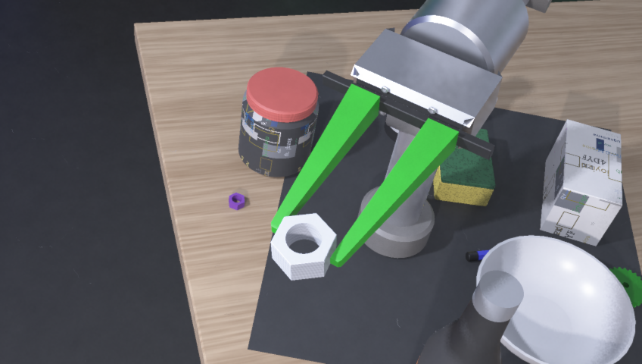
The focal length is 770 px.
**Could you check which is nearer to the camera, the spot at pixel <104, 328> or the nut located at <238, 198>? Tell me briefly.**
The closer one is the nut located at <238, 198>.

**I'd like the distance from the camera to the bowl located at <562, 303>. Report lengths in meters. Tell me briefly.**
0.80 meters from the camera.

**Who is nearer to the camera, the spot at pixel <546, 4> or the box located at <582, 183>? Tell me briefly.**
the spot at pixel <546, 4>

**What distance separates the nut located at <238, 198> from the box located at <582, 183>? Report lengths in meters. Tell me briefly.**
I get 0.37 meters.

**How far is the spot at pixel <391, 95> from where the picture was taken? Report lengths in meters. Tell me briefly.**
Its depth is about 0.50 meters.

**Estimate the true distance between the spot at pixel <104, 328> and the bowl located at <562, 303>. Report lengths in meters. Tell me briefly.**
1.20 meters or so.

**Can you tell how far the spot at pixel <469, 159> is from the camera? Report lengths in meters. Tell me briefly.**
About 0.88 meters.

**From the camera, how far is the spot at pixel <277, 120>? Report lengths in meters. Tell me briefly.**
0.80 meters.

